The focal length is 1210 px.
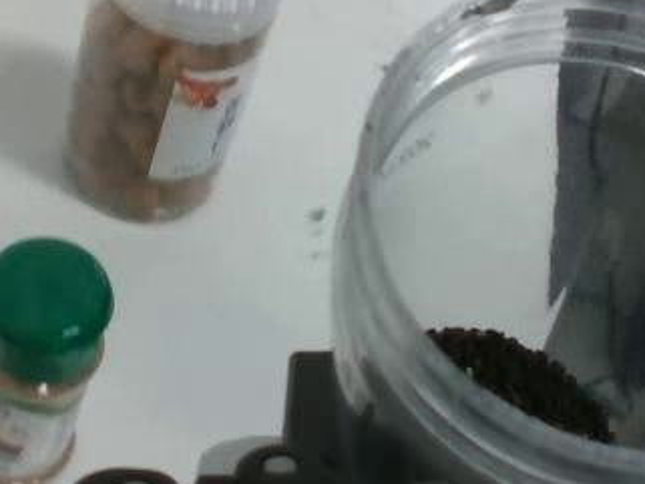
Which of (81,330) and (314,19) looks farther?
(314,19)

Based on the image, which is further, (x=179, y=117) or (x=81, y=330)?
(x=179, y=117)

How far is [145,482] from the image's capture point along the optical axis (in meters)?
0.141

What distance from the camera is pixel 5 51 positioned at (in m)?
0.503

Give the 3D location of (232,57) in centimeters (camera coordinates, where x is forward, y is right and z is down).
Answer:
(40.7, -3.0, -6.2)

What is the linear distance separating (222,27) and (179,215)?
0.109 meters

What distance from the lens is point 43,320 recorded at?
0.325 meters

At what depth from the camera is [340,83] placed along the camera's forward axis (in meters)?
0.551

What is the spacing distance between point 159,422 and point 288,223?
0.108m

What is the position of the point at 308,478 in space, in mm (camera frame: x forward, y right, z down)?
(140, -2, 28)

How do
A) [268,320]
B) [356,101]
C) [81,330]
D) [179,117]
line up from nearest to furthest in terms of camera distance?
[81,330]
[179,117]
[268,320]
[356,101]

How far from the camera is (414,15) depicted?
591 millimetres

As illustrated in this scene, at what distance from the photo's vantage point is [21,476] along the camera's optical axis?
1.277 feet

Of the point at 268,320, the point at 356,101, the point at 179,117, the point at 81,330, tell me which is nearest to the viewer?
the point at 81,330

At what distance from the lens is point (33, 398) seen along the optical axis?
346mm

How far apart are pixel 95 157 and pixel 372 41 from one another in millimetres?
170

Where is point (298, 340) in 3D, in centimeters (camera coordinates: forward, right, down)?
(46.5, -0.9, 3.8)

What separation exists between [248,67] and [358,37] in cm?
16.1

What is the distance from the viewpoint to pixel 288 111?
53.2 cm

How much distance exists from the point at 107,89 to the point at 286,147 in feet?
0.363

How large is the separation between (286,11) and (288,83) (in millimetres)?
45

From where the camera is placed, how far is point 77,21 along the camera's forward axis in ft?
1.719

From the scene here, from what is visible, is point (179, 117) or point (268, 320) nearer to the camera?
point (179, 117)
